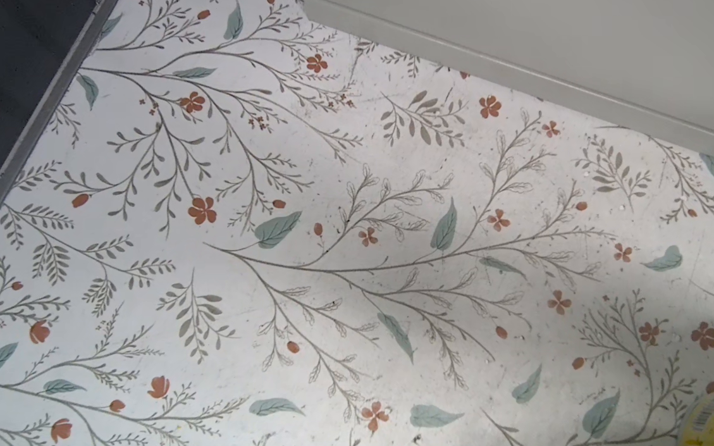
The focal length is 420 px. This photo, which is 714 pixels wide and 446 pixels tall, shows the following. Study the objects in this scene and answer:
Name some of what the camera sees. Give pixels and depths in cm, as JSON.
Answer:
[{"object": "floral floor", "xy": [374, 268], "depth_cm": 27.3}]

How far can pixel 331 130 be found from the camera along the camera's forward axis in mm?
304

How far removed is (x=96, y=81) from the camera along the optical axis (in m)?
0.325

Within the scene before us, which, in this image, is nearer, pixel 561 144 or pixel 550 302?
pixel 550 302

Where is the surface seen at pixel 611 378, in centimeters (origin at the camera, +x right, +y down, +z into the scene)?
(15.6, 8.9, 24.4)

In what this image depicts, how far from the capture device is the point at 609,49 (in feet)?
0.814

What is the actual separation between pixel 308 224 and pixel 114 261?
0.408 feet

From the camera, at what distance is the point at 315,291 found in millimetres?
271

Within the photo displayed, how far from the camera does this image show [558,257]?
269mm

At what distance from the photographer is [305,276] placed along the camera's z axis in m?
0.274

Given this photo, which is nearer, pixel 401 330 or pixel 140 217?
pixel 401 330

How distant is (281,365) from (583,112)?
26.2cm

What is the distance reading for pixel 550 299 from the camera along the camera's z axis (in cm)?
26.1

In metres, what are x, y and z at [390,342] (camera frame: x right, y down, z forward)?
(0.022, 0.070, 0.258)

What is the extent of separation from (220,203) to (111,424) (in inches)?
5.42

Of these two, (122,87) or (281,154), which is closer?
(281,154)

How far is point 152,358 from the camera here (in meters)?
0.264

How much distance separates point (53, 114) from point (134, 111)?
0.056 m
